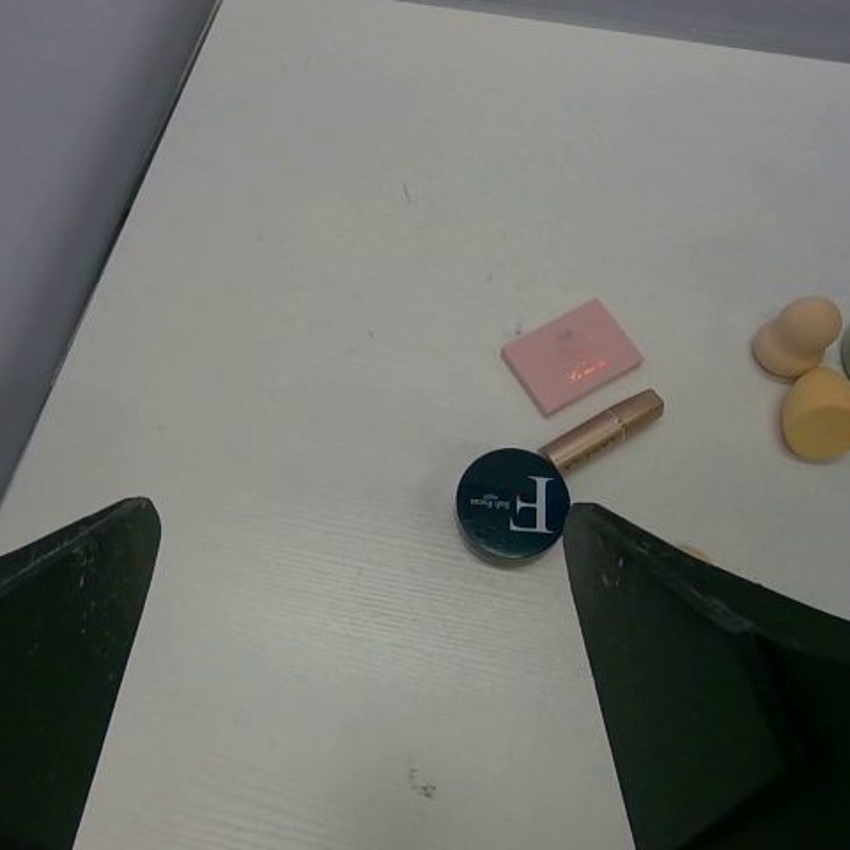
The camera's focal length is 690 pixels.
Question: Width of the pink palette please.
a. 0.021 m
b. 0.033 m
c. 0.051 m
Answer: c

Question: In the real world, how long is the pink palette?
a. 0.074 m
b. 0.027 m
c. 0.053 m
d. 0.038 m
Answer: a

